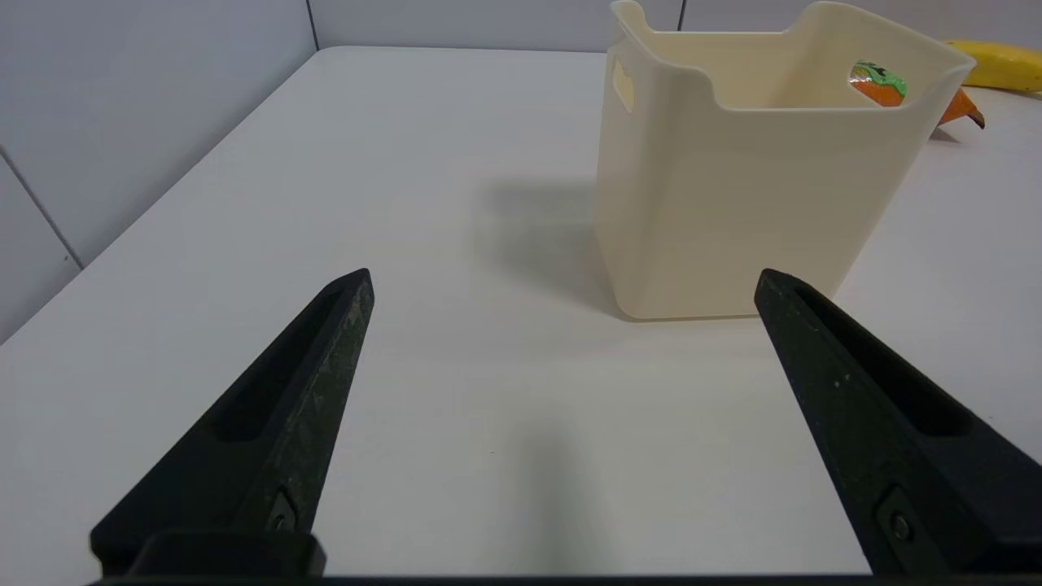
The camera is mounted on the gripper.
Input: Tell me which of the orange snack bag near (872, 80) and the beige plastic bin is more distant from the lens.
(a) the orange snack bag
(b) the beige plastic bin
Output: a
